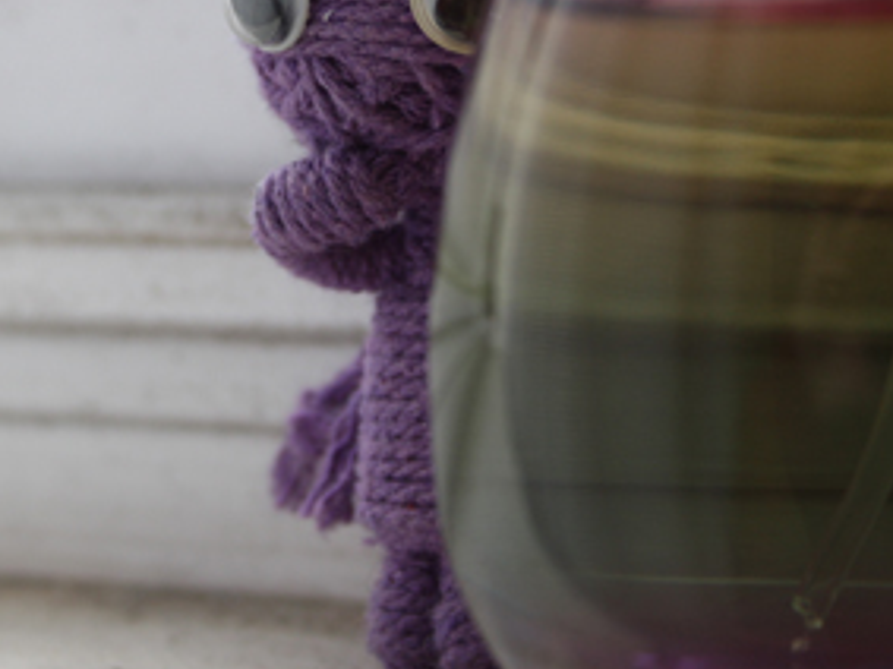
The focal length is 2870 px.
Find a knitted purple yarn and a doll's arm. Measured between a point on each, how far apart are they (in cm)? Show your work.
Knitted purple yarn: at (386, 165), depth ≈ 17.7 cm
Doll's arm: at (342, 216), depth ≈ 17.7 cm
Difference across the image ≈ 0.4 cm
Depth difference = 17.7 − 17.7 = 0.0 cm
Total distance = √(difference across the image² + depth difference²) = √(0.4² + 0.0²) = 0.4 cm
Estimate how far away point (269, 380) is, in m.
0.218
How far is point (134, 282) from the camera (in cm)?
22.3
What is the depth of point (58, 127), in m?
0.229
